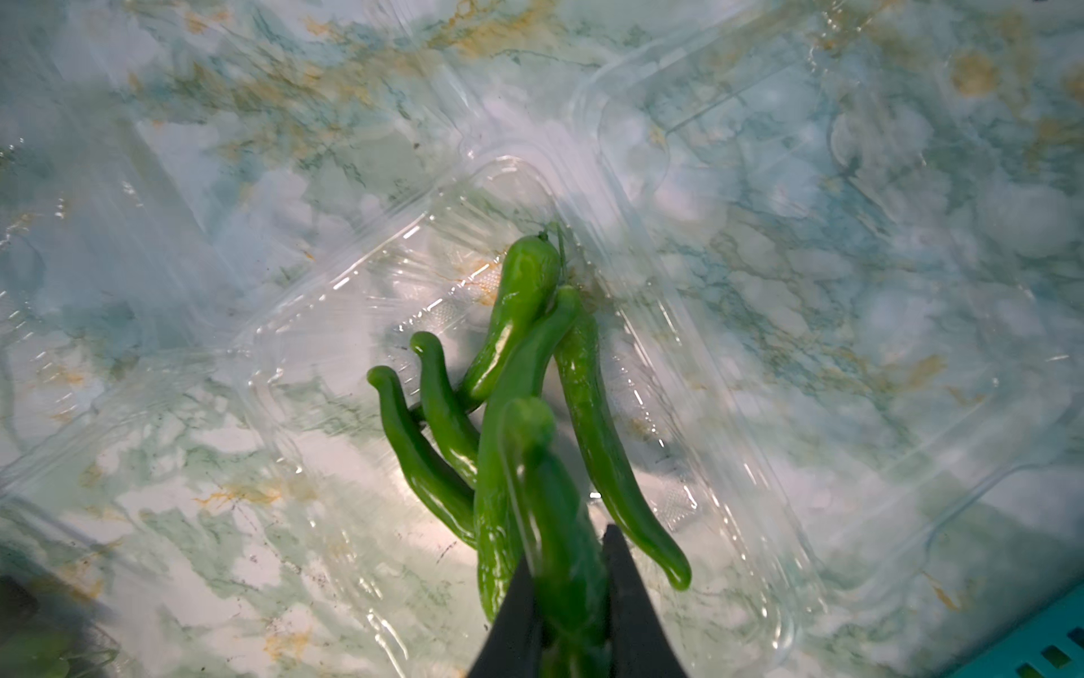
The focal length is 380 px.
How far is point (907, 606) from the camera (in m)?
0.157
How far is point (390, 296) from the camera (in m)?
0.176
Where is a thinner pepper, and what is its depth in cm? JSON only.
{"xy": [525, 370], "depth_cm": 13.3}
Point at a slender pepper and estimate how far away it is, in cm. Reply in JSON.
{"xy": [611, 474], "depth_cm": 14.8}
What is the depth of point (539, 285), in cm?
14.3
